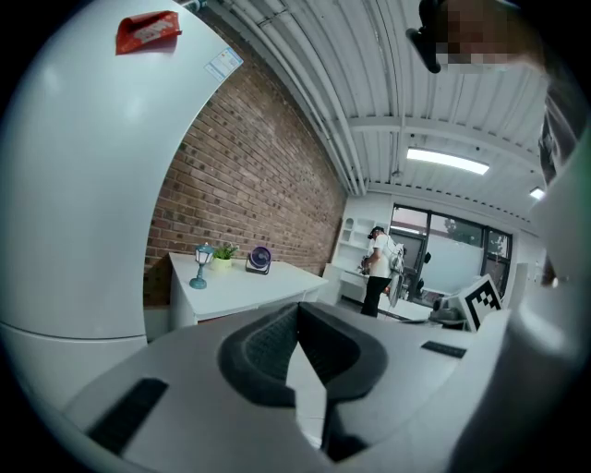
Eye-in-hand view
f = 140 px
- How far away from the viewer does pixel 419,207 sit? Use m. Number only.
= 2.51
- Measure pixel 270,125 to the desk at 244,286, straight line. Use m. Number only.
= 1.30
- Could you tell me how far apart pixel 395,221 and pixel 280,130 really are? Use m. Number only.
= 3.03
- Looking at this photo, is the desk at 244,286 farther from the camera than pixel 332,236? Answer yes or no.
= no
